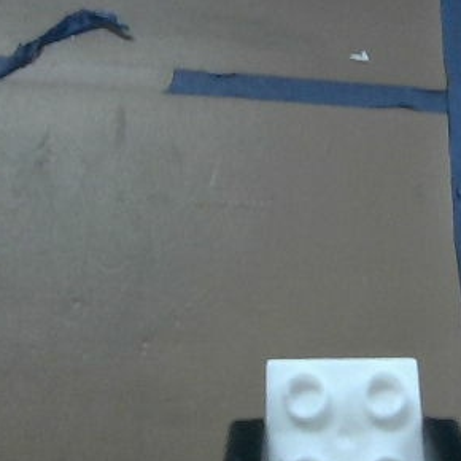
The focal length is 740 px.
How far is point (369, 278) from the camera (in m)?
0.239
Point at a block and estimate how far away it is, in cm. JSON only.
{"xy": [344, 445], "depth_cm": 14.7}
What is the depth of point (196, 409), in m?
0.220
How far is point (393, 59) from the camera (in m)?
0.271
